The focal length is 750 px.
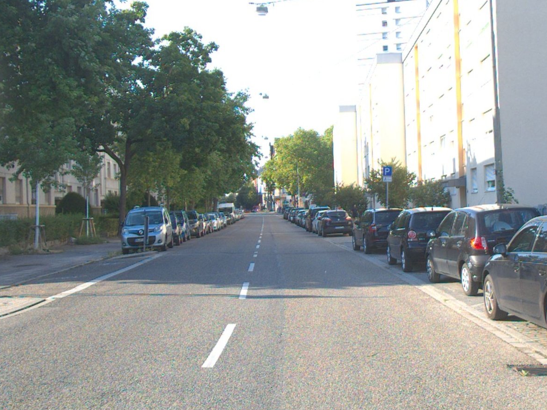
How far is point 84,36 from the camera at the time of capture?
64.1 ft

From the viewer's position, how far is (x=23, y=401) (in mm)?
6429

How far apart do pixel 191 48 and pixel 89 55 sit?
27428 millimetres

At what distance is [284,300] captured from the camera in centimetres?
1360

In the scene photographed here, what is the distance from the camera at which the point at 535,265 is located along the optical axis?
830 centimetres

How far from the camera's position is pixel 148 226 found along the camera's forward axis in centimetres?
2911

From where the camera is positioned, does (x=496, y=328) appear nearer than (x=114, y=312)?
Yes

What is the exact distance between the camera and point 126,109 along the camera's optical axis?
46.3m

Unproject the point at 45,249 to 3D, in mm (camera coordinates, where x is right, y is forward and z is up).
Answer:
(-9347, 31777, -1754)

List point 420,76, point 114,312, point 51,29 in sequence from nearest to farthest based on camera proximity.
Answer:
1. point 114,312
2. point 51,29
3. point 420,76

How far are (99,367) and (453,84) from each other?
43685 millimetres

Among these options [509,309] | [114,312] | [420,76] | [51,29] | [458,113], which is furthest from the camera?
[420,76]

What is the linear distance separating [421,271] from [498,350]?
10.4 m

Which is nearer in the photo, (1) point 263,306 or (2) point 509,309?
(2) point 509,309

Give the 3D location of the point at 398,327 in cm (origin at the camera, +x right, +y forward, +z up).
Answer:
(171, 1016, -160)

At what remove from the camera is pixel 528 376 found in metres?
6.99

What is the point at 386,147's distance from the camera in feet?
244

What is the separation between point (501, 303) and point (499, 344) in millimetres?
1339

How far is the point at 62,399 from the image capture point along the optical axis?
649 cm

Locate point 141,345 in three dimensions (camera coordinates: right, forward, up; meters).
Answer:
(-1.56, 9.09, -1.59)

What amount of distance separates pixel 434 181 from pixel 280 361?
51965 millimetres

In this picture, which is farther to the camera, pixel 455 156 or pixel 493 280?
pixel 455 156

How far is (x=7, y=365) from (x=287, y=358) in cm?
290
